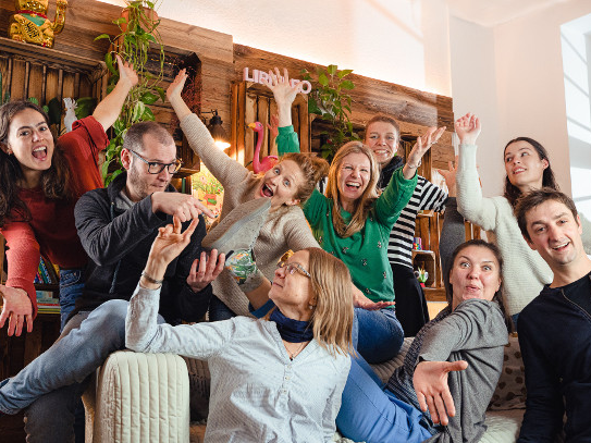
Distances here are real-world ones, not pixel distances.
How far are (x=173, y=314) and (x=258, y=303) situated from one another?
0.30 meters

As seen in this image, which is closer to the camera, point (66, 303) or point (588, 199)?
point (66, 303)

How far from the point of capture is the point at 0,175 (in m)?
2.23

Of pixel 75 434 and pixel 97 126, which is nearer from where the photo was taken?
pixel 75 434

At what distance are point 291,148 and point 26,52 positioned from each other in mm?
1720

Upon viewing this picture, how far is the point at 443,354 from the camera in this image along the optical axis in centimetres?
192

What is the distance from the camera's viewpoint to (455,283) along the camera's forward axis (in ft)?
7.51

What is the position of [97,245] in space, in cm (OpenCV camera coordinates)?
(-60, 7, 190)

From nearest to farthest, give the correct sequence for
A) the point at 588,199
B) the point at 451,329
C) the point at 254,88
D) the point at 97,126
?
the point at 451,329, the point at 97,126, the point at 254,88, the point at 588,199

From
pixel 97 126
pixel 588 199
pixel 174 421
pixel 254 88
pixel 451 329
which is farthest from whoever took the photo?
pixel 588 199

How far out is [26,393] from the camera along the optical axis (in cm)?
173

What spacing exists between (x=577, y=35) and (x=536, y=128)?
3.11 feet

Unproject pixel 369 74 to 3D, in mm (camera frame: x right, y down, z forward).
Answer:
(651, -1293, 5489)

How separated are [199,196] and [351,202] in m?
1.61

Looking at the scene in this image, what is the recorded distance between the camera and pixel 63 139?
8.24ft

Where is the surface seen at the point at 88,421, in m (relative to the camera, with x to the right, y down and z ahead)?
(-0.61, 0.59, 1.85)

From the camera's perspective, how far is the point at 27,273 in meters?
2.09

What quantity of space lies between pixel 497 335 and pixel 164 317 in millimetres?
1136

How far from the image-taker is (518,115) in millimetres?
6008

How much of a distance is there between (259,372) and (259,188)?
97 centimetres

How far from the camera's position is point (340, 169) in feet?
8.87

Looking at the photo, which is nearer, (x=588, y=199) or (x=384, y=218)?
(x=384, y=218)

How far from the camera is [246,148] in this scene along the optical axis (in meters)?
4.30
